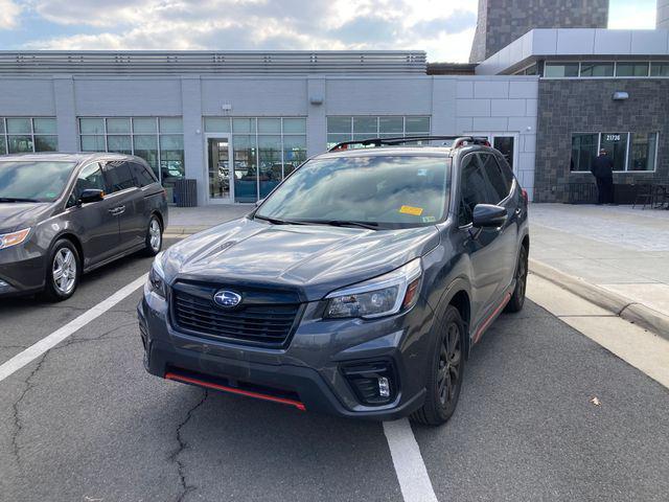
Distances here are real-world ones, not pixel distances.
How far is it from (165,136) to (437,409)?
19.2m

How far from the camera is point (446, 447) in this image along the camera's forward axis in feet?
10.0

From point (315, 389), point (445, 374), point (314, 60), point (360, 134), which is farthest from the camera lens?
point (314, 60)

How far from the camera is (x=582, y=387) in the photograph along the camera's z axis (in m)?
3.90

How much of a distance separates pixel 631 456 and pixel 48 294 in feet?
19.1

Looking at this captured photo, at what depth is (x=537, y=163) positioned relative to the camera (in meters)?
20.4

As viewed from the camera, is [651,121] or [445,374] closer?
[445,374]

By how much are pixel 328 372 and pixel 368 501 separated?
640 millimetres

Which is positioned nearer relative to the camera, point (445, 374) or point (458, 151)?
point (445, 374)

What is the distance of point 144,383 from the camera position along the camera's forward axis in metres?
3.93

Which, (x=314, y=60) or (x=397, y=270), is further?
(x=314, y=60)

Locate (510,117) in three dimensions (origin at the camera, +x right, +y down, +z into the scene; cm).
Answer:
(670, -507, 2020)

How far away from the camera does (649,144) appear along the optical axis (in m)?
20.7

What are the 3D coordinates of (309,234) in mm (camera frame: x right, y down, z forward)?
(-162, -107, 3502)

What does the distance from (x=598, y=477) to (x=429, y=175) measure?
7.35 ft

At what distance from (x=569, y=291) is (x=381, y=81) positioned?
14729mm

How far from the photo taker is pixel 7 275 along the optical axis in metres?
5.47

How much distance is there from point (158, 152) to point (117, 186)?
1314cm

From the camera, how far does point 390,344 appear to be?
2.66 metres

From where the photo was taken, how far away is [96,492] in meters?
2.65

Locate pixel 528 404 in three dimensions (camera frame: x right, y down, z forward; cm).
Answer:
(132, 104, 362)

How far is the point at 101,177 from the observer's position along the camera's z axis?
297 inches

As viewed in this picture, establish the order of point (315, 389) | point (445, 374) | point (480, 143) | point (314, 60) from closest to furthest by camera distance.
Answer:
point (315, 389) → point (445, 374) → point (480, 143) → point (314, 60)
